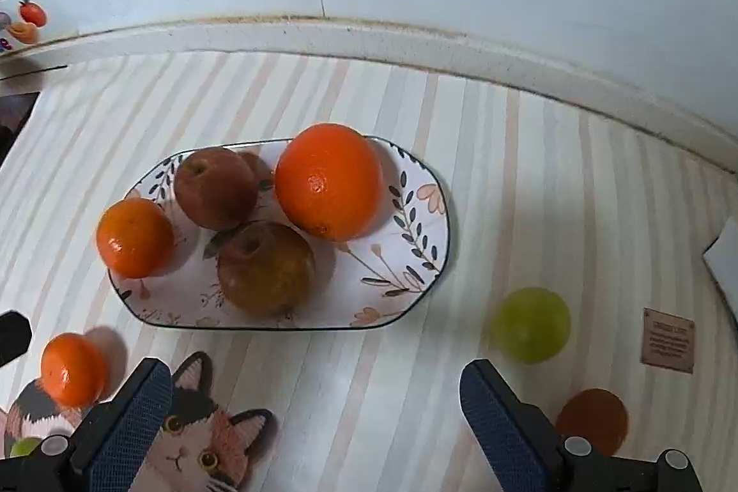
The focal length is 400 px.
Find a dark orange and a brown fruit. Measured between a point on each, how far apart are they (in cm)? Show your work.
Dark orange: pixel (329, 186), depth ~ 24.4 cm
Brown fruit: pixel (265, 266), depth ~ 24.2 cm
Difference in the image plane ~ 6.4 cm
Depth difference = 24.4 - 24.2 = 0.2 cm
Distance = sqrt(difference in the image plane**2 + depth difference**2) = sqrt(6.4**2 + 0.2**2) = 6.4 cm
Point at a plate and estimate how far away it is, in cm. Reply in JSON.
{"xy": [372, 278], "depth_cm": 28.7}
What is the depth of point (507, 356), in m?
0.259
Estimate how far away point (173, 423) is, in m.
0.274
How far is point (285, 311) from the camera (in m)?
0.260
